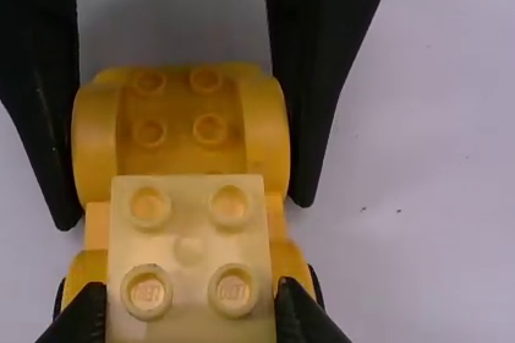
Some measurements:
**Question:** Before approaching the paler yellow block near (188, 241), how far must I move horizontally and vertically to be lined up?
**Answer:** left: 0.0 cm; up: 1.1 cm

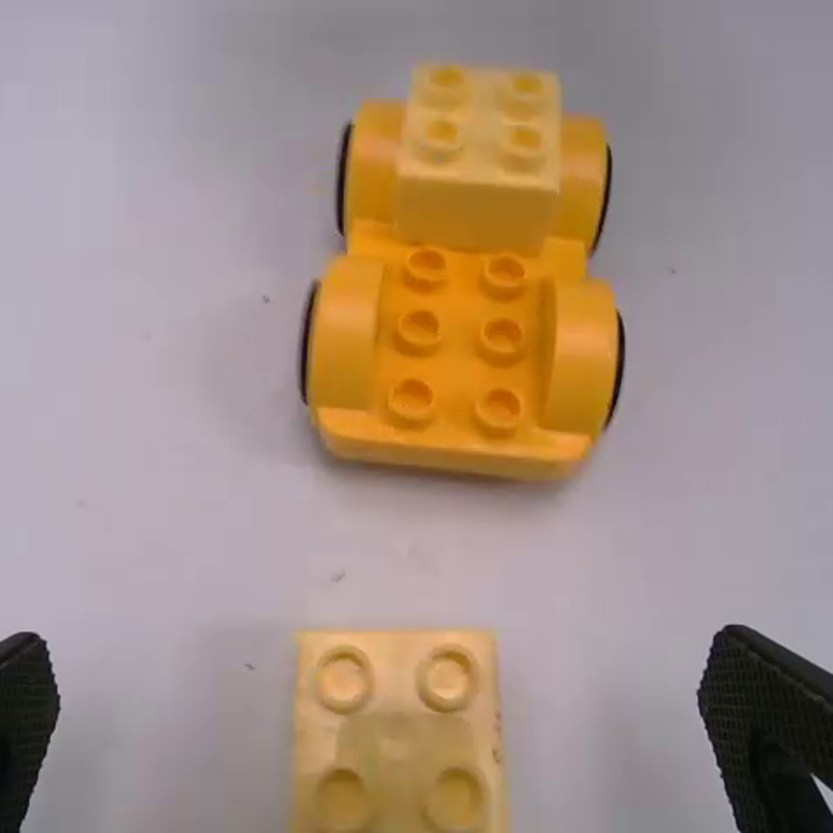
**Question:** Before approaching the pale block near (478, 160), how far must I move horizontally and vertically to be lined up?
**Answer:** right: 1.9 cm; up: 6.1 cm

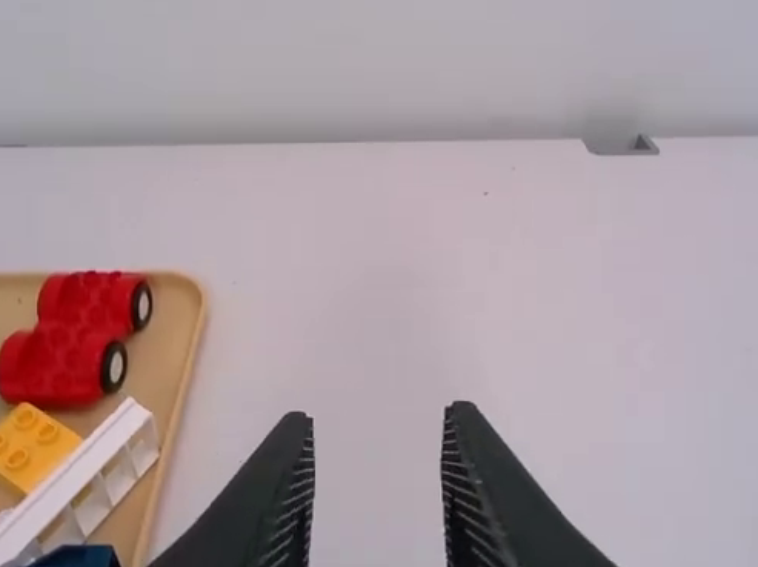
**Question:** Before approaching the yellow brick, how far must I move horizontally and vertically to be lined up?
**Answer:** left: 17.0 cm; down: 14.9 cm

